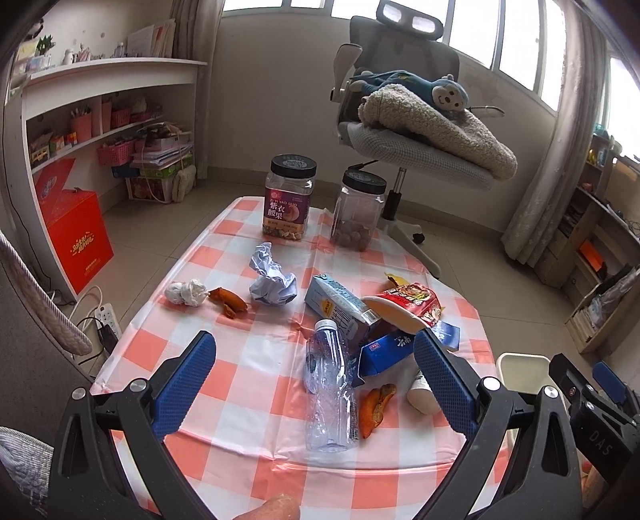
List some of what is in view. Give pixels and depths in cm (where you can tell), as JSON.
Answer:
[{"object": "purple-labelled jar", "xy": [288, 202], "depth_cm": 48.0}, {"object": "crumpled paper ball", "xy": [272, 278], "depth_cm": 34.9}, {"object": "white tissue wad", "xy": [186, 292], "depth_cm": 33.4}, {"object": "crushed clear plastic bottle", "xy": [330, 394]}, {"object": "light blue carton", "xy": [336, 302], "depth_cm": 34.9}, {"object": "table", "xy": [212, 379]}]

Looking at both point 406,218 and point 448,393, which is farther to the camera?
point 406,218

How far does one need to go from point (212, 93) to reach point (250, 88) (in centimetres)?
22.9

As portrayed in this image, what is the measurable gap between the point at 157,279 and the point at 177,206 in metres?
0.545

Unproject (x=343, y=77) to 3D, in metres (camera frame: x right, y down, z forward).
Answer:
(0.098, -0.641, 0.658)

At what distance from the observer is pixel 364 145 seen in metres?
0.544

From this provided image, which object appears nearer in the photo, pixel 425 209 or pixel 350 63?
pixel 350 63

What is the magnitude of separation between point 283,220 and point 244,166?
3.309ft

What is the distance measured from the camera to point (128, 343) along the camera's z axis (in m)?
0.272

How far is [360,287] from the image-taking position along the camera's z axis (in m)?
0.454

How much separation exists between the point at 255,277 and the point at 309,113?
3.507 feet

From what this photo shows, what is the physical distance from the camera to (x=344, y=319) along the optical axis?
13.49 inches

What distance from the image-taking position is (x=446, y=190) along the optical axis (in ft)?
4.202

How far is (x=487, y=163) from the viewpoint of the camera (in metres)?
0.546

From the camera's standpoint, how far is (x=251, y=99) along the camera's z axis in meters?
1.074

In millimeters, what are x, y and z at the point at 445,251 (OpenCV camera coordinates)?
(679, -73, 1157)

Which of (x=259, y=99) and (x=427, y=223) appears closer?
(x=259, y=99)

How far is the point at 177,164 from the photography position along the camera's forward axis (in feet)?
3.409
